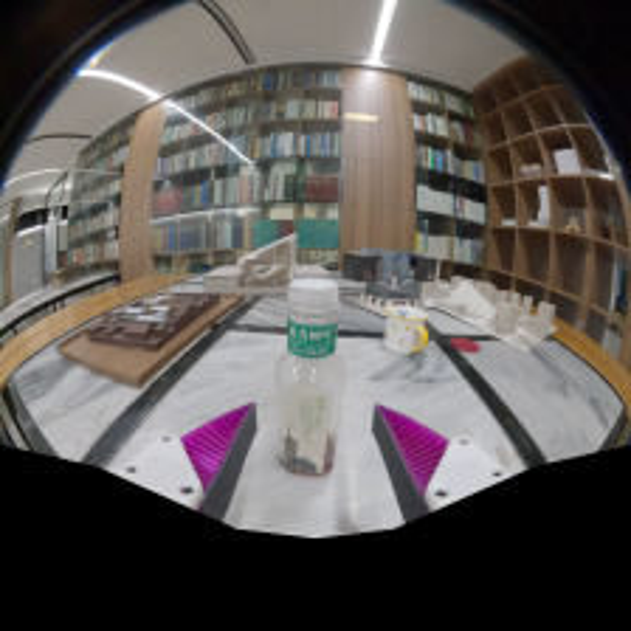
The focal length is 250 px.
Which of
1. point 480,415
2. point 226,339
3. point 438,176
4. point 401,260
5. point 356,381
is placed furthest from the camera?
point 438,176

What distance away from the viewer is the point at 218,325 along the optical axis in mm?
664

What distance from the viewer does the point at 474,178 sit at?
202.3 centimetres

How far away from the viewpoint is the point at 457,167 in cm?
201.3

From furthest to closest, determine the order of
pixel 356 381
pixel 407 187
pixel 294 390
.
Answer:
1. pixel 407 187
2. pixel 356 381
3. pixel 294 390

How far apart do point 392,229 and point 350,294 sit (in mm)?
1599

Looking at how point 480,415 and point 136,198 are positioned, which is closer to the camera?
point 480,415

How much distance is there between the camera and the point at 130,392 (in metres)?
0.324

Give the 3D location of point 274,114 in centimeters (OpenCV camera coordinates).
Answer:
(-44.2, -214.8, 193.9)

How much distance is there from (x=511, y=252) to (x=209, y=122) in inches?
151.08

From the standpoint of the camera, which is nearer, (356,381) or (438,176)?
(356,381)

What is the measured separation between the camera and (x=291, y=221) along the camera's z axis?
91.91 inches

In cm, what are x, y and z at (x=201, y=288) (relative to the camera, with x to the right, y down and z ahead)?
(-54.6, -12.4, 108.4)

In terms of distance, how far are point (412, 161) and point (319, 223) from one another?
1.213 m

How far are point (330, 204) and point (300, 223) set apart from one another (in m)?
0.366

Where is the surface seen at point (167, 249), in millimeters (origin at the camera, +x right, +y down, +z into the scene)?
(-1762, -777, 2469)

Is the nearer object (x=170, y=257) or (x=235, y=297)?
(x=235, y=297)

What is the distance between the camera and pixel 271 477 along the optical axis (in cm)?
22.6

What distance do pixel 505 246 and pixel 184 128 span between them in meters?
4.123

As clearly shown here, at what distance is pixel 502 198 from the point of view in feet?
6.549

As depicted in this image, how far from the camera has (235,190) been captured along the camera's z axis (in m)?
2.242

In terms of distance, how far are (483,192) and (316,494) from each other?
3.515 metres

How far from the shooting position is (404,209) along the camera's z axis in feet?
7.240
